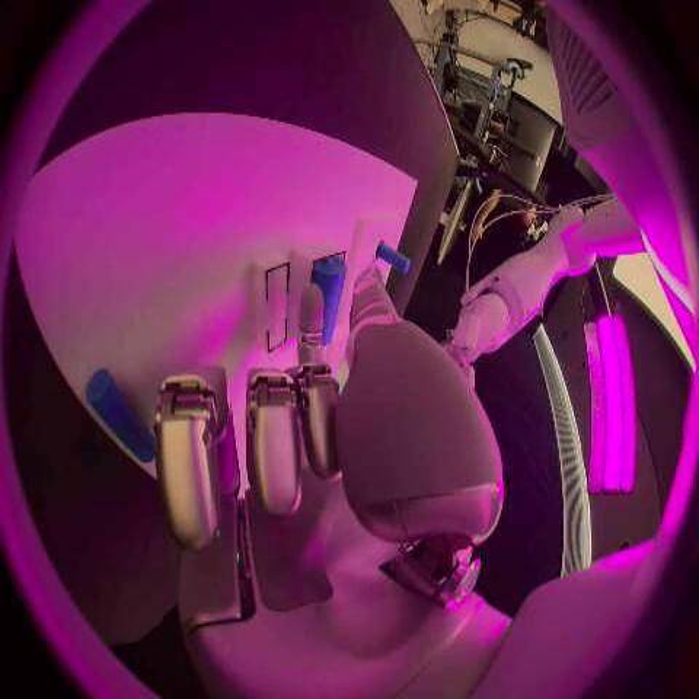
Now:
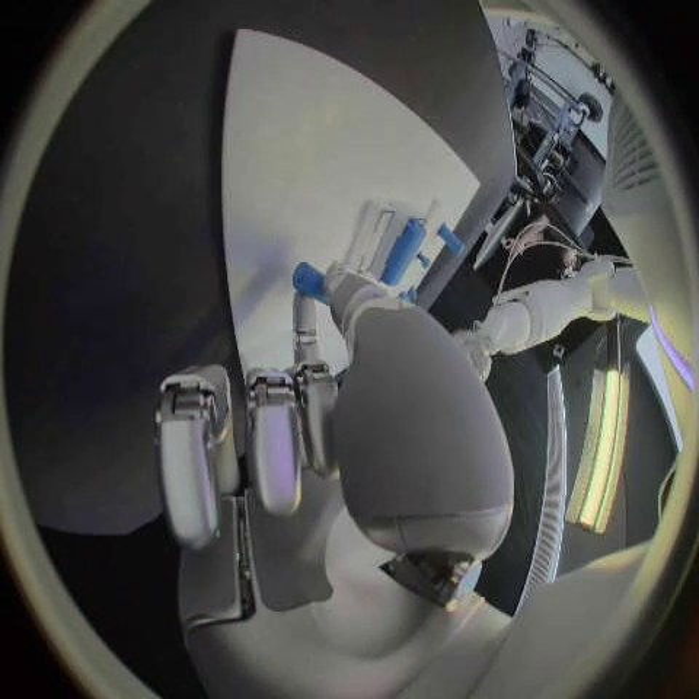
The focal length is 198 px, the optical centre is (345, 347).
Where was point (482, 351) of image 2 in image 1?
[462, 361]
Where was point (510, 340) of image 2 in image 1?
[489, 337]
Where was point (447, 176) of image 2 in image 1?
[369, 185]
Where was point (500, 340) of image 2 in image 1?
[478, 343]
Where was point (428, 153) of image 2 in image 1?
[326, 166]
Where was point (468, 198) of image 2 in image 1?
[409, 202]
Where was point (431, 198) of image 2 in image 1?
[353, 220]
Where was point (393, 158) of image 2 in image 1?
[266, 195]
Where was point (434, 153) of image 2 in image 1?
[336, 163]
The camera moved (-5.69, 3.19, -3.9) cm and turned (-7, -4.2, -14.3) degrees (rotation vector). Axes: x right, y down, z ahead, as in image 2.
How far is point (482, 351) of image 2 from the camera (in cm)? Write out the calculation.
Same point in image 1: (462, 361)
Lens distortion: too large to triangulate
Estimated depth ≈ 36.5 cm
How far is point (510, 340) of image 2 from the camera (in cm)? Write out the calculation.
Same point in image 1: (489, 337)
Lens distortion: too large to triangulate
Estimated depth ≈ 33.1 cm
